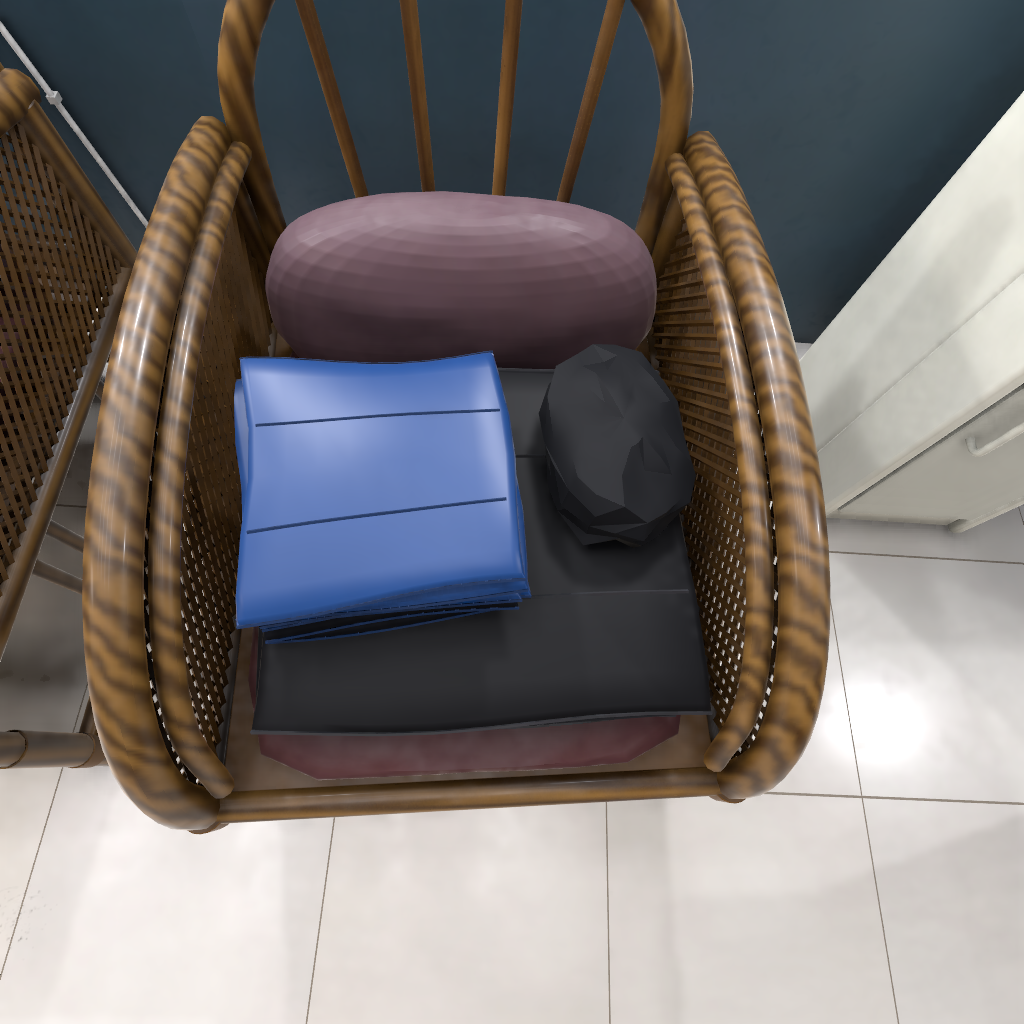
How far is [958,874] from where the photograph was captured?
2.948 ft

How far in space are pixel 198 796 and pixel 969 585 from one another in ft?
4.030

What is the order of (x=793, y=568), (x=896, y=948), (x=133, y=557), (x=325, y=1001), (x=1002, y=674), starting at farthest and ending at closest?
(x=1002, y=674) → (x=896, y=948) → (x=325, y=1001) → (x=793, y=568) → (x=133, y=557)

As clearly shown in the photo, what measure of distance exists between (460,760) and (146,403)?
0.412 m

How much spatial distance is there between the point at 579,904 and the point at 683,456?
2.240 ft

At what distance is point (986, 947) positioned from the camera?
86.5cm

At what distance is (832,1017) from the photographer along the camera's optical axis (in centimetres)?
82.3

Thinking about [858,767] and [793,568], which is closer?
[793,568]

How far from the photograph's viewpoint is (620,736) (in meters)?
0.592

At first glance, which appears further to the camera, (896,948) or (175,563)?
(896,948)

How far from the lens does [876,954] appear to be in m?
0.854

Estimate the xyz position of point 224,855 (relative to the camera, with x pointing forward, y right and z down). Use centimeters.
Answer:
(84.8, -40.6, 48.5)

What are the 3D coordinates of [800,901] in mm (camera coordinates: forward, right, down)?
(872, 419, 565)

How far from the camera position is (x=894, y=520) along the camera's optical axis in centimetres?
110.5

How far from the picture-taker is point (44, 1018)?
0.769m

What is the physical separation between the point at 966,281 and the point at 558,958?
1034mm

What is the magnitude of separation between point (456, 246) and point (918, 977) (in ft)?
3.727

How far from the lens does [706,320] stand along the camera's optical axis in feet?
2.166

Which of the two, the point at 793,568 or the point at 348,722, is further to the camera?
the point at 348,722

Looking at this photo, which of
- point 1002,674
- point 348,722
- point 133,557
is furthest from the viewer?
point 1002,674

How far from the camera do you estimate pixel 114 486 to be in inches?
17.17

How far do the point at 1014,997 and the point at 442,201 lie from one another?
1.276 m

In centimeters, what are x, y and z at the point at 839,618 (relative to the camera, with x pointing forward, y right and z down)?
(103.6, 56.4, 18.4)
